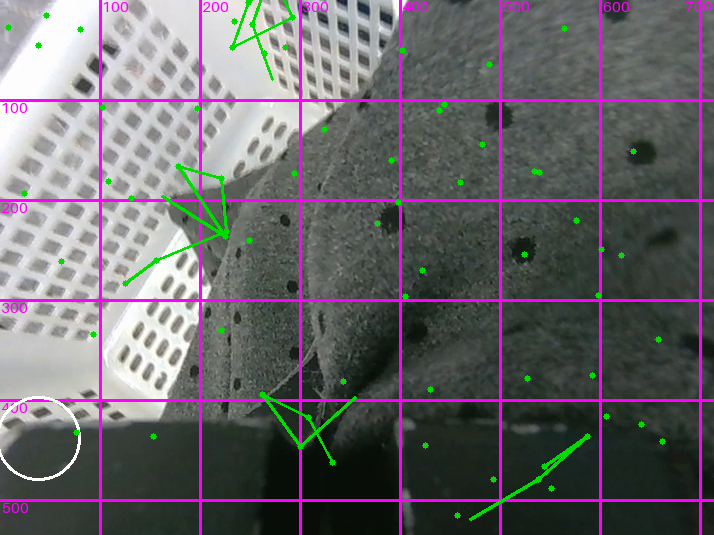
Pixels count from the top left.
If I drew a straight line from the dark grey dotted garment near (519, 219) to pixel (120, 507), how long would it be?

62mm

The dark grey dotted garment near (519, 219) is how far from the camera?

72mm

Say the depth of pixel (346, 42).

209mm

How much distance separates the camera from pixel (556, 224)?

71mm

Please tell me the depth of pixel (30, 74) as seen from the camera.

191mm

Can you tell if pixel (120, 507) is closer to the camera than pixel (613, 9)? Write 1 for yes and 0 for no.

1

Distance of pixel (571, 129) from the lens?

71mm

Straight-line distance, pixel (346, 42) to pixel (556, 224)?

171mm

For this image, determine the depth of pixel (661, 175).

66mm

